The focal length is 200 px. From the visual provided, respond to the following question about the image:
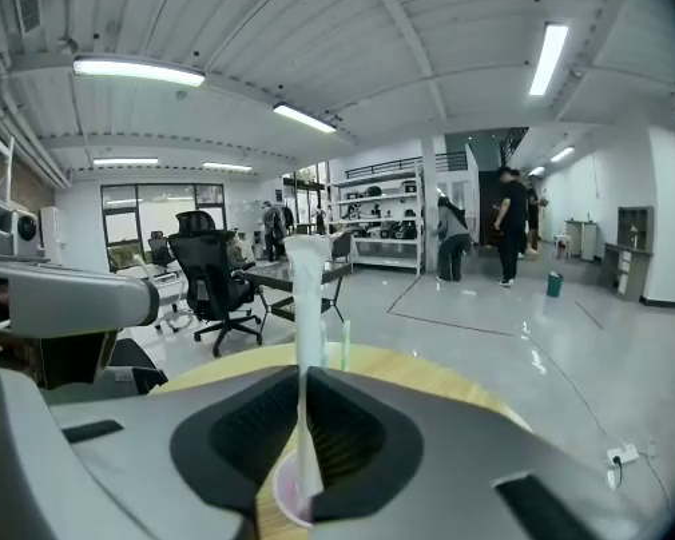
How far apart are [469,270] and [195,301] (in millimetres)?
3871

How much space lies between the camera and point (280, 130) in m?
2.948

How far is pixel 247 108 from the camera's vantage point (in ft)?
6.977

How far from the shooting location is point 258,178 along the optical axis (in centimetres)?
471.9

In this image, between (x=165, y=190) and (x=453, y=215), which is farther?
(x=165, y=190)

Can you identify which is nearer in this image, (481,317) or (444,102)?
(481,317)

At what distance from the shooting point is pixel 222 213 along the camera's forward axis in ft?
14.524

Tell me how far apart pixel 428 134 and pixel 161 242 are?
5939mm

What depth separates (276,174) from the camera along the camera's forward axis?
4.644m

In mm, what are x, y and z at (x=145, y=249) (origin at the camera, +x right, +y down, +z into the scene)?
(-4330, -436, 3341)

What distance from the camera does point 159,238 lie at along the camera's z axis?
3495mm

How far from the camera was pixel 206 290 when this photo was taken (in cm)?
119.5

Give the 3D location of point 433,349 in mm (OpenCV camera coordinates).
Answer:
(715, 581, 1396)

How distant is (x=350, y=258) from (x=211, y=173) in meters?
3.954

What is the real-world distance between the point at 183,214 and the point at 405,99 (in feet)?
10.395

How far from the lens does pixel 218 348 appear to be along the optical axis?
1.383 m

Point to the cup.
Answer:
[285,499]

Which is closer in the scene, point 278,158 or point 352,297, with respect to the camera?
point 352,297
